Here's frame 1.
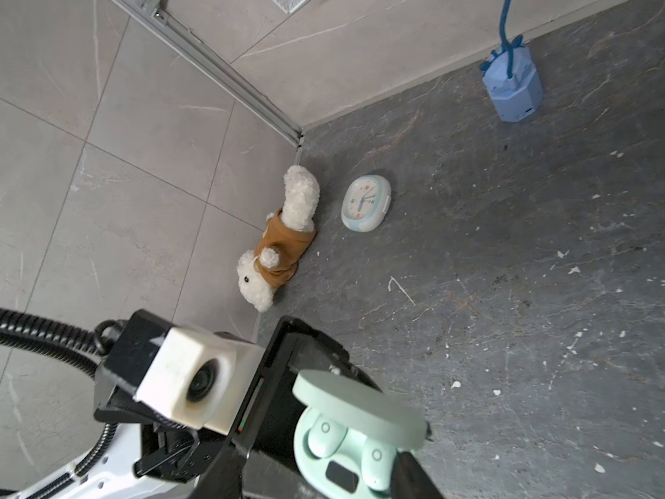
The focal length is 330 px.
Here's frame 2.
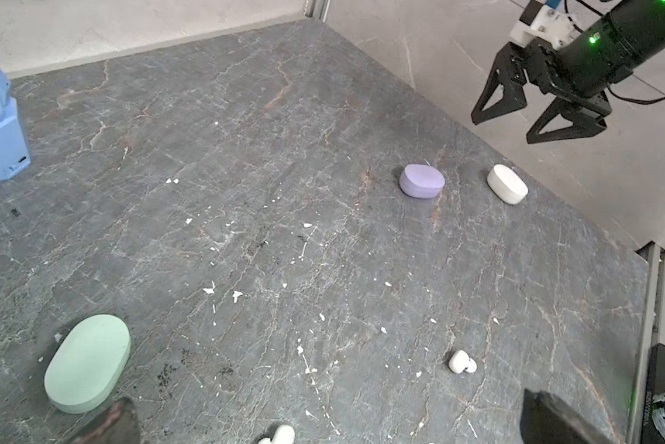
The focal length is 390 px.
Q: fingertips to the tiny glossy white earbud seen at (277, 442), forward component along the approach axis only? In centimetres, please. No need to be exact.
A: 12
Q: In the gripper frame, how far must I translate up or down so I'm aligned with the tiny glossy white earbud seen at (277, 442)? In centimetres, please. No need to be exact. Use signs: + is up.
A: -18
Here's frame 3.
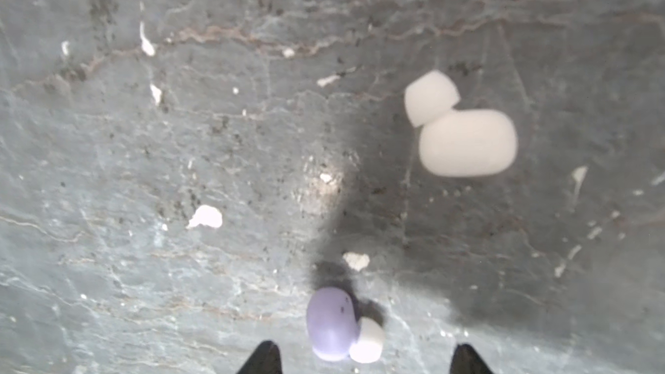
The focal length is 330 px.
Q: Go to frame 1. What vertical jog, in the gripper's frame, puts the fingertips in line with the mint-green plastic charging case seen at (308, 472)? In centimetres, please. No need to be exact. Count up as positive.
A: -6
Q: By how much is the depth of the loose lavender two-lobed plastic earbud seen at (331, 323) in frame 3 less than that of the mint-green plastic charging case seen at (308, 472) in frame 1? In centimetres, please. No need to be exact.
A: 6
